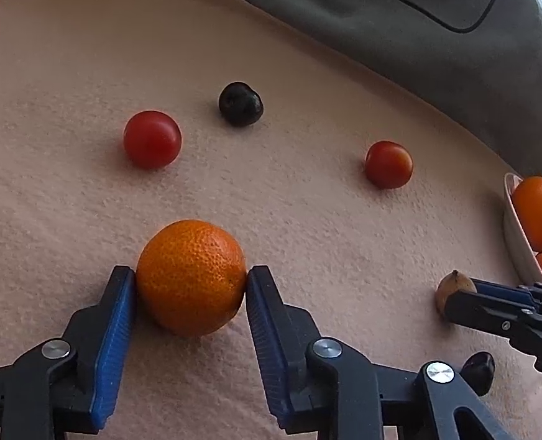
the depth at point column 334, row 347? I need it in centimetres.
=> 8.5 cm
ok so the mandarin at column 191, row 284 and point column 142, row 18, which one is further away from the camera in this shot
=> point column 142, row 18
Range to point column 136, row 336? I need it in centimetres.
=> 11.4 cm
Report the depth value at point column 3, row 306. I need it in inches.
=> 3.7 in
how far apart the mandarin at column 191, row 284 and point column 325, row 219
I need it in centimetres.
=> 10.9 cm
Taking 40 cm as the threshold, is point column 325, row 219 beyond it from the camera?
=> no
